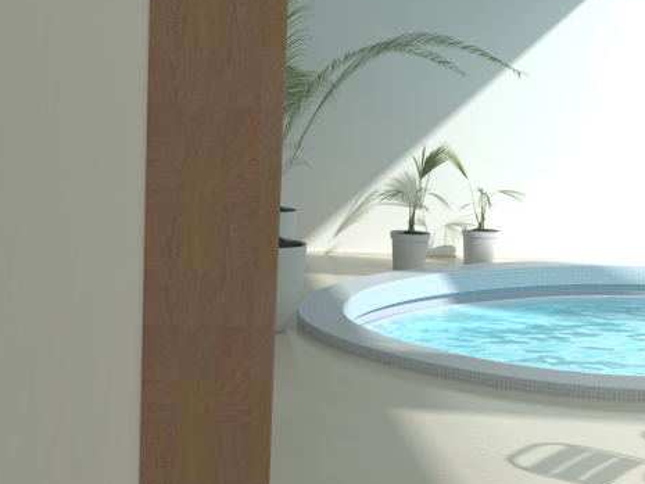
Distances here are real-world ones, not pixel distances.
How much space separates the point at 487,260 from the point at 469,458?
7.02 metres

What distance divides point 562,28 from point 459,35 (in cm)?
115

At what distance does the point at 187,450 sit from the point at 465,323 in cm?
830

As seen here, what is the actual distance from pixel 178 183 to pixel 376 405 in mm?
4400

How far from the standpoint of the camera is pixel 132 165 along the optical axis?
194 centimetres

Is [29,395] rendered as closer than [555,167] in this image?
Yes

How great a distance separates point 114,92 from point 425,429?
5.42 meters

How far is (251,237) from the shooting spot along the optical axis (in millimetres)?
2853

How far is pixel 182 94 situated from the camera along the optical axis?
2794mm

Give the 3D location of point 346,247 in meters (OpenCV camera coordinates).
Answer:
(0.26, 0.06, 13.40)

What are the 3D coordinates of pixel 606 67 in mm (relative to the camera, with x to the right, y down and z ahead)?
(3141, -1937, 13456)

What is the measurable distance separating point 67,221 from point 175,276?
2.05 meters

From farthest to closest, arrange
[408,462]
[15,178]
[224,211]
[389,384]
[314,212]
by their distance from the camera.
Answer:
[314,212], [389,384], [408,462], [224,211], [15,178]

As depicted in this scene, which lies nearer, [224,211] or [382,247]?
[224,211]

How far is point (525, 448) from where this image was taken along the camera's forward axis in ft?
20.6

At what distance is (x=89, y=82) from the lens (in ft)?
3.19

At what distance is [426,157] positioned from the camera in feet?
43.8

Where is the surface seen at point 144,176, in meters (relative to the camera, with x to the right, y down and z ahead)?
(-0.38, -0.14, 2.72)

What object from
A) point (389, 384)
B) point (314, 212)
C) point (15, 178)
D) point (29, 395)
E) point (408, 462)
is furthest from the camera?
point (314, 212)

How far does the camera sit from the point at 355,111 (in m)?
13.2

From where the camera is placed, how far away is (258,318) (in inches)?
113

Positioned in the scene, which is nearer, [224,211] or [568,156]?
[224,211]

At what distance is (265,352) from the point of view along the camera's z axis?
2891 millimetres
